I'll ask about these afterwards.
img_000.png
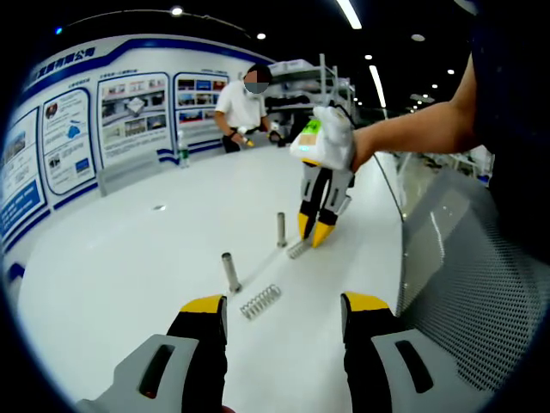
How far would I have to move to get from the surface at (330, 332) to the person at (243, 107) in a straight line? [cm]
169.0 cm
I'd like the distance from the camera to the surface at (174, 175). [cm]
81.9 cm
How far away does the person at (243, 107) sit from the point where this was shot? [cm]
142.5 cm
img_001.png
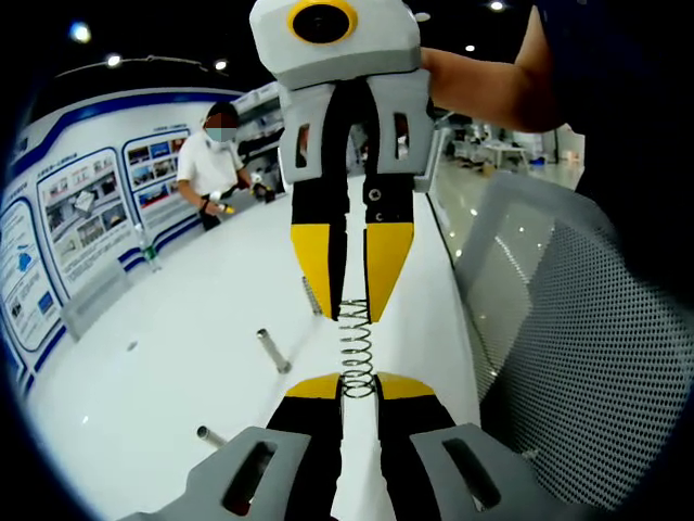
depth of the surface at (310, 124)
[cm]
10.0 cm
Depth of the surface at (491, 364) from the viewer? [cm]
19.1 cm
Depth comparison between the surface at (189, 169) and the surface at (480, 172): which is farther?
the surface at (480, 172)
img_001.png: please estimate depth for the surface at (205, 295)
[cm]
42.5 cm
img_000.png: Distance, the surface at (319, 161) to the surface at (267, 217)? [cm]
20.8 cm
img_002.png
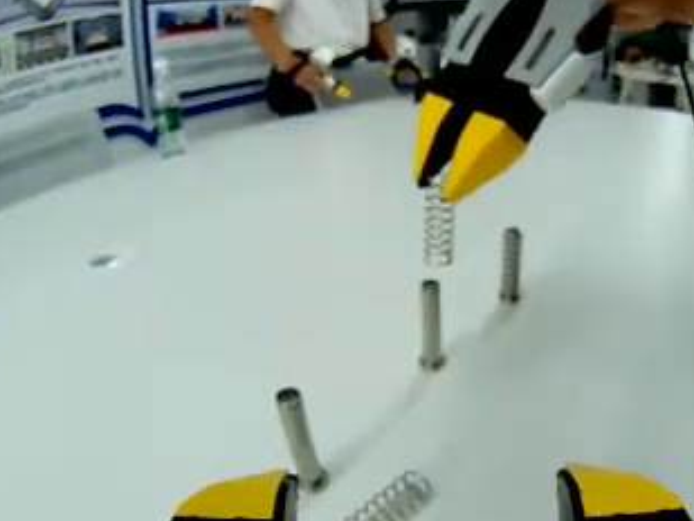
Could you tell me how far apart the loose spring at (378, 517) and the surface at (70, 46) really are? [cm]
228.3 cm
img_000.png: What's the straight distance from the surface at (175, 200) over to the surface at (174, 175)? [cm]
42.4 cm
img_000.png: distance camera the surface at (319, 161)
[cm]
20.9 cm
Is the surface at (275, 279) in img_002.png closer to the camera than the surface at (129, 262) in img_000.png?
no
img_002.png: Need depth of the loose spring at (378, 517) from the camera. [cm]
18.9 cm
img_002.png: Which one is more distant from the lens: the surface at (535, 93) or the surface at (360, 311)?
the surface at (360, 311)
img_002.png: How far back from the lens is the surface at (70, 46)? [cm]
173.9 cm
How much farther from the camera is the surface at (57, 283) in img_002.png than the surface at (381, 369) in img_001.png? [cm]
25.1 cm
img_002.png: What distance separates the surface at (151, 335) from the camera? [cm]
35.3 cm
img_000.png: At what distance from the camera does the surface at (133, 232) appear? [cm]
33.2 cm
